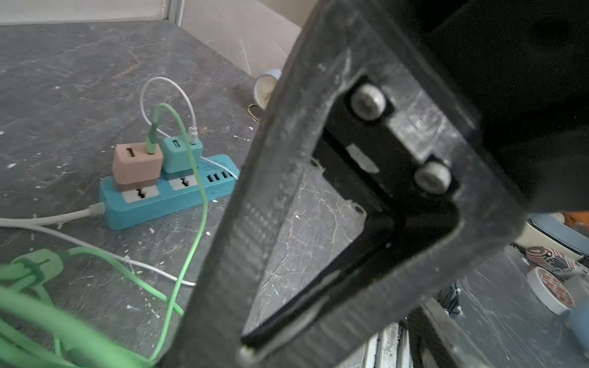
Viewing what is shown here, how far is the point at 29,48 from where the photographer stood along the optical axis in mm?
455

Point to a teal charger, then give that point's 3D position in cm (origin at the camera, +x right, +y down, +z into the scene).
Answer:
(183, 153), at (-13.1, -3.6, 34.0)

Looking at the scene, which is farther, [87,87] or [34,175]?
[87,87]

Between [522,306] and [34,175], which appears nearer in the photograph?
[34,175]

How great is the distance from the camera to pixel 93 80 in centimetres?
46.6

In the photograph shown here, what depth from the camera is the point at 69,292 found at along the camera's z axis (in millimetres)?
277

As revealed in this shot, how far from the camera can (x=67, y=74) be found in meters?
0.452

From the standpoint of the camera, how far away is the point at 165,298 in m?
0.302

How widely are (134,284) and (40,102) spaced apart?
287 mm

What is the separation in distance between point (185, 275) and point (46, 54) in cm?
42.6

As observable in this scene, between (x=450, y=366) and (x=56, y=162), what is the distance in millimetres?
429

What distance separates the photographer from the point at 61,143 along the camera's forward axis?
36.9cm

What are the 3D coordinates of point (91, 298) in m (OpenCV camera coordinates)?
(-0.183, 0.095, 0.280)

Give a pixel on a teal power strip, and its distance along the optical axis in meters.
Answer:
[168,195], 0.345 meters

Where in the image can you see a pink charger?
[138,165]

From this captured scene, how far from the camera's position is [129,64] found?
0.529 m

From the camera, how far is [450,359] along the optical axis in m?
0.066

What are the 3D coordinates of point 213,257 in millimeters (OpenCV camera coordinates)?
(-14, 12, 51)

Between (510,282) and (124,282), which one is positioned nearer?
(124,282)

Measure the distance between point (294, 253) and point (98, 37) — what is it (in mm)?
552
